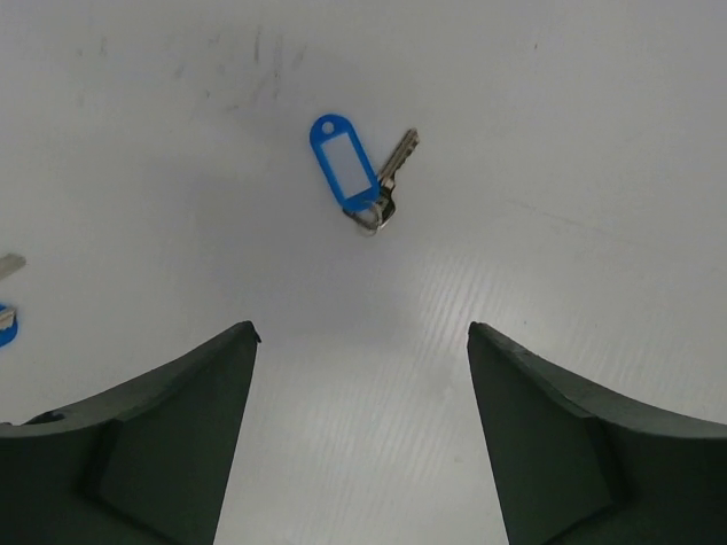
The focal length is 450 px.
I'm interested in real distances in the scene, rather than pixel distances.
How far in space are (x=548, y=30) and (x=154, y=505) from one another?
249mm

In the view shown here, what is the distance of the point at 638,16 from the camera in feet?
0.73

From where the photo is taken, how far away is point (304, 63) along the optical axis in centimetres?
21.5

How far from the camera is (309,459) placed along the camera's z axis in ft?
0.79

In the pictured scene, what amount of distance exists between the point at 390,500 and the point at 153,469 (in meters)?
0.20

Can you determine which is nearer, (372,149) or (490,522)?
(372,149)

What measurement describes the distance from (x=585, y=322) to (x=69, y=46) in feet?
0.94

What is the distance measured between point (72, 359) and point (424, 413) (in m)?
0.18

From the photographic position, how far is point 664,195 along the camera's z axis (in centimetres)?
23.3

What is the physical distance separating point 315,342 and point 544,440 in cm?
15.6

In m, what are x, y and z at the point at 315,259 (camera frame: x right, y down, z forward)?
(-0.024, -0.006, 0.227)

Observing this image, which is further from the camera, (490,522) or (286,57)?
(490,522)

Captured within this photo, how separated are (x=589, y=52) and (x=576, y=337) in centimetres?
14.5

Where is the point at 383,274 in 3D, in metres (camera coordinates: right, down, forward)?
(0.010, 0.001, 0.229)

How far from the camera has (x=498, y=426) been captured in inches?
4.67

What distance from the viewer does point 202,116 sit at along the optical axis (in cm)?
21.5

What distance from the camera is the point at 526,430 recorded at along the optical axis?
0.10 metres

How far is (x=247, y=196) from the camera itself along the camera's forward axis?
0.22 metres

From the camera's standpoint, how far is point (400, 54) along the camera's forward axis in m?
0.22

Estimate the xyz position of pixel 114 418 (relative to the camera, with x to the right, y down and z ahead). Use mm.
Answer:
(-40, 23, 72)
